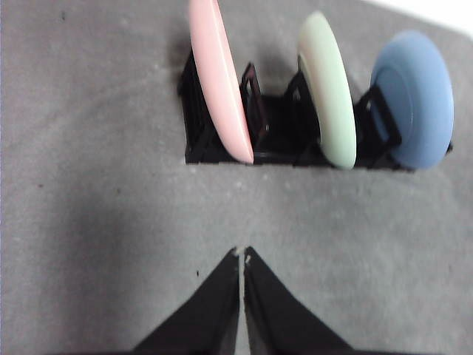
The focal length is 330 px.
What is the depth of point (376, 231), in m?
0.483
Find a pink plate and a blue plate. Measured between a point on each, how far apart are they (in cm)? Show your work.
Pink plate: pixel (212, 55), depth: about 30.1 cm
Blue plate: pixel (411, 75), depth: about 41.3 cm
Gap across the image: about 23.4 cm
Depth gap = 41.3 - 30.1 = 11.2 cm
Total distance = sqrt(gap across the image^2 + depth gap^2) = sqrt(23.4^2 + 11.2^2) = 25.9 cm
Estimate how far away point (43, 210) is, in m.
0.327
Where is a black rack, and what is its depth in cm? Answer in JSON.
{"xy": [283, 126], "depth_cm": 49.5}
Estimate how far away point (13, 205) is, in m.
0.319
